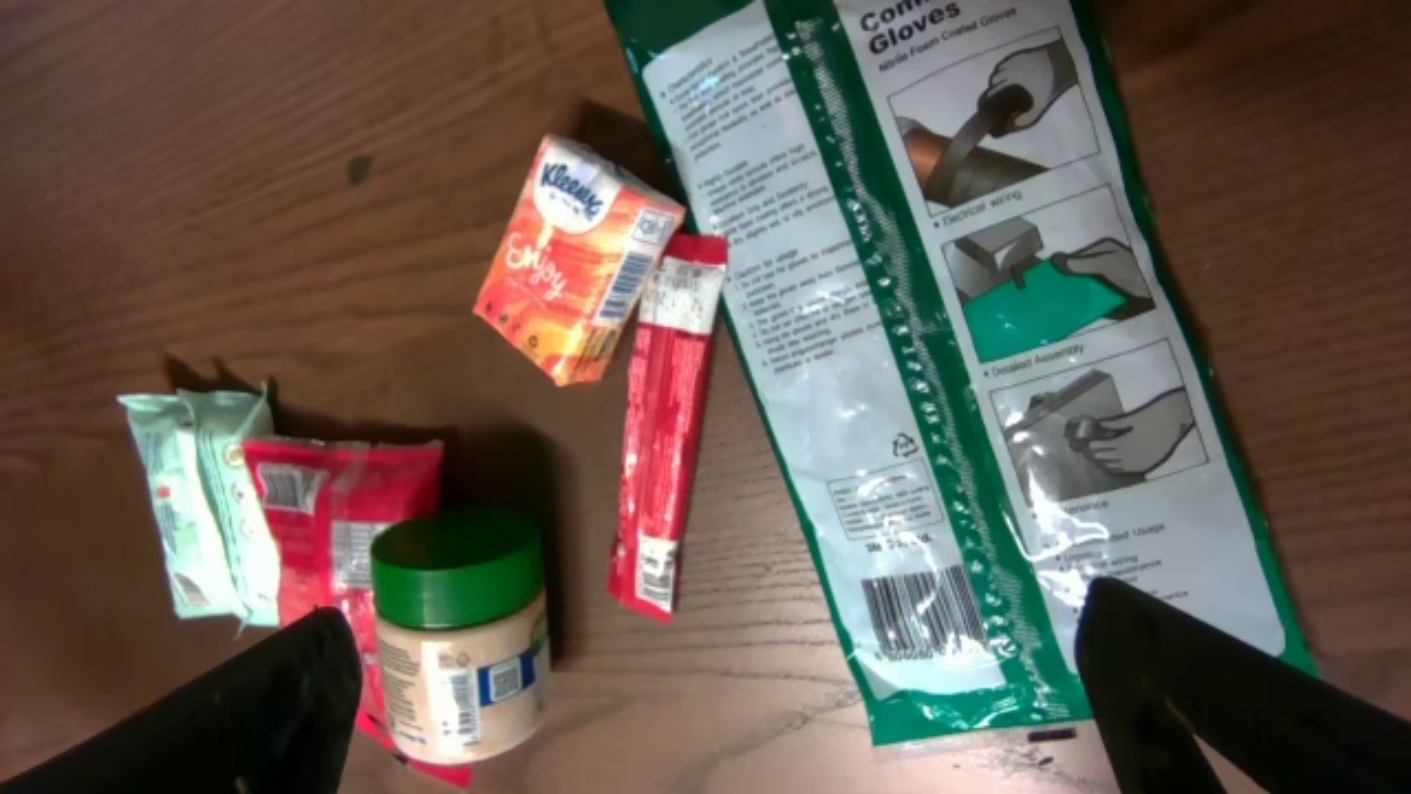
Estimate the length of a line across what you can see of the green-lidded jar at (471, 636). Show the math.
Actual span ≈ 6.2 cm
Edge pixels: (380, 644), (545, 630)
Span in the image = √((545 - 380)² + (644 - 630)²) = 166 px
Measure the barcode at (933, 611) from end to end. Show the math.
Actual span ≈ 3.6 cm
Edge pixels: (871, 623), (975, 604)
Span in the image = √((975 - 871)² + (623 - 604)²) = 106 px
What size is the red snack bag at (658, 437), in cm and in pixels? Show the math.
Actual span ≈ 15.1 cm
Edge pixels: (632, 607), (690, 237)
Span in the image = √((690 - 632)² + (607 - 237)²) = 375 px
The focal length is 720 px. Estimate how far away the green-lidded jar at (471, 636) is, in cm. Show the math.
Distance from the camera = focal length · actual span / span in the image = 720 · 6.2 / 166 = 26.9 cm
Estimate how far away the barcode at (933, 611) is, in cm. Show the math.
Distance from the camera = focal length · actual span / span in the image = 720 · 3.6 / 106 = 24.5 cm
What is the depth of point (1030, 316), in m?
0.211
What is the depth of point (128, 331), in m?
0.386
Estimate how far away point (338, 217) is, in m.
0.319
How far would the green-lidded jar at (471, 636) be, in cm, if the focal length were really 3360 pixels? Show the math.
Distance from the camera = focal length · actual span / span in the image = 3360 · 6.2 / 166 = 125.5 cm
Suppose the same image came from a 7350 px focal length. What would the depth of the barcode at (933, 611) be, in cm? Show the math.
Distance from the camera = focal length · actual span / span in the image = 7350 · 3.6 / 106 = 249.6 cm
